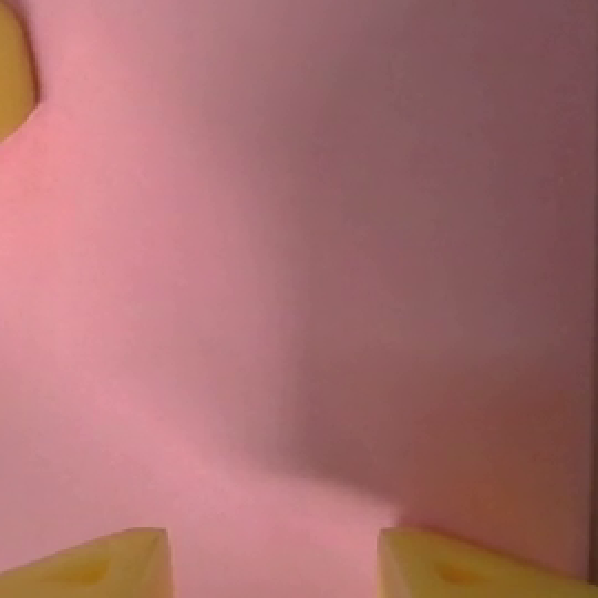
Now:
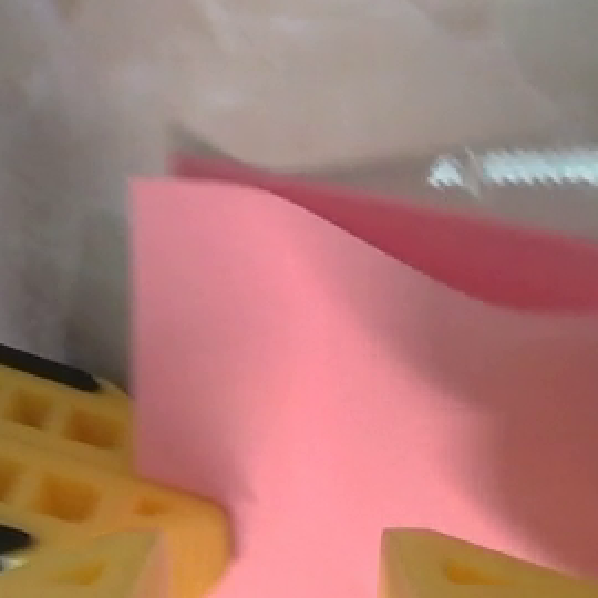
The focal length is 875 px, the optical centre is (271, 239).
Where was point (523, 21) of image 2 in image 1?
out of view
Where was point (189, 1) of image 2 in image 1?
out of view
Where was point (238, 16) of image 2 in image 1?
out of view
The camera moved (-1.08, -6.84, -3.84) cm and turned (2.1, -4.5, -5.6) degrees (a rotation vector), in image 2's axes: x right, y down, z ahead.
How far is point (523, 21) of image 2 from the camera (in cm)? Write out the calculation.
Match in image 1: out of view, so can't triangulate
Depth ~ 9.7 cm
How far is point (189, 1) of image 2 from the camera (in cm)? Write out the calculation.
Match in image 1: out of view, so can't triangulate
Depth ~ 13.5 cm
